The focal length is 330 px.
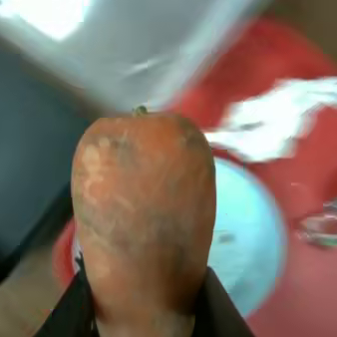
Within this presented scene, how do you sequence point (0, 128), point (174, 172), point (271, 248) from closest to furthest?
point (174, 172)
point (0, 128)
point (271, 248)

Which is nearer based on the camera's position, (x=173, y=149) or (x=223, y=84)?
(x=173, y=149)

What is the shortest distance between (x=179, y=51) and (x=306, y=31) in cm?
11.2

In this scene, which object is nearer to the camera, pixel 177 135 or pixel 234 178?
pixel 177 135

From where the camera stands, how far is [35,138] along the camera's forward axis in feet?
0.926

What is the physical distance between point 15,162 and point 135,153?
25.4 centimetres

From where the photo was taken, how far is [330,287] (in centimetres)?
34.2

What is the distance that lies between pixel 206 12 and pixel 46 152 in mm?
185

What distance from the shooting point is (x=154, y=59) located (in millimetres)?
279

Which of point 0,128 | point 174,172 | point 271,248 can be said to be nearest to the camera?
point 174,172

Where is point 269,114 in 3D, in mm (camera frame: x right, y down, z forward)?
(82, -43, 269)

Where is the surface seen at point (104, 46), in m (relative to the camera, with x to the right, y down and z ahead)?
(-0.055, -0.104, 0.273)

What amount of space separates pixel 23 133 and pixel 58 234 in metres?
0.098

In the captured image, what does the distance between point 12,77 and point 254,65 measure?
21.0 cm

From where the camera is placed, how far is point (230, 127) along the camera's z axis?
277mm

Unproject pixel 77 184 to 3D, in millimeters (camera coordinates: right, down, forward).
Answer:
(-22, 4, 75)

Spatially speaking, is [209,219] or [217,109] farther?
[217,109]

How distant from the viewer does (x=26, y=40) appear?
0.265 metres

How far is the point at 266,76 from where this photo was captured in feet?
0.950

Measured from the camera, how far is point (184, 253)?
0.072 meters

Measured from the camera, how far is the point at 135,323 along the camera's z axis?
74mm

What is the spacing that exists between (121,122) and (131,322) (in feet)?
0.153

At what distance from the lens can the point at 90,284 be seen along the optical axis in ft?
0.255
